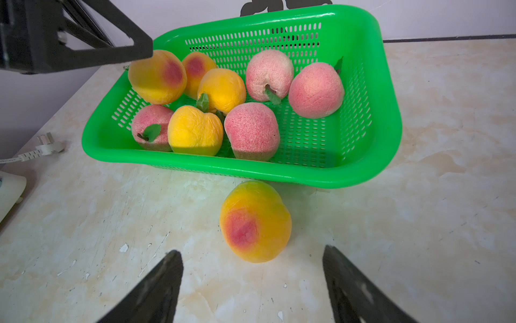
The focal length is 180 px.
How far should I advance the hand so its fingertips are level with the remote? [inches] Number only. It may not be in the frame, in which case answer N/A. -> N/A
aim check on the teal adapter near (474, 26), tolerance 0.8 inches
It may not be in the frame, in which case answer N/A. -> N/A
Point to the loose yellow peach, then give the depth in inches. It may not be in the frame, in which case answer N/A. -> (255, 220), 6.7 inches
